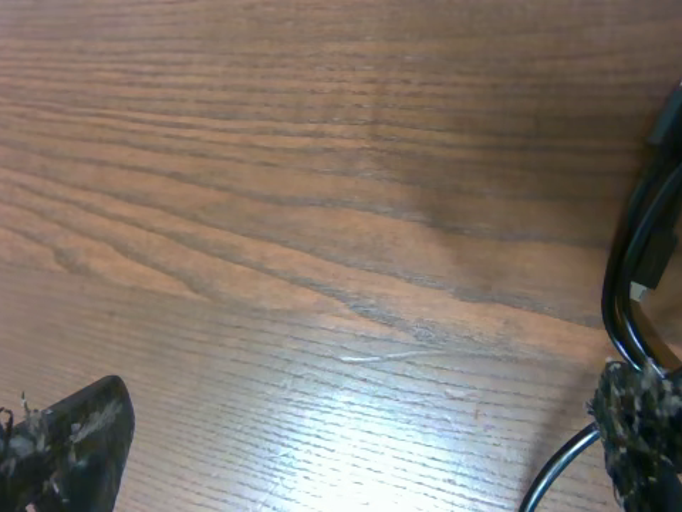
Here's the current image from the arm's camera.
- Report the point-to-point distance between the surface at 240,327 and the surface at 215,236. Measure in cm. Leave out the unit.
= 4.7
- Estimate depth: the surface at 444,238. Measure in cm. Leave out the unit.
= 19.3
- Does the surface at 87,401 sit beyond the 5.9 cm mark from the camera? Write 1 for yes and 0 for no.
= 1
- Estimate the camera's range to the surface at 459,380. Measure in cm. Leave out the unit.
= 18.8
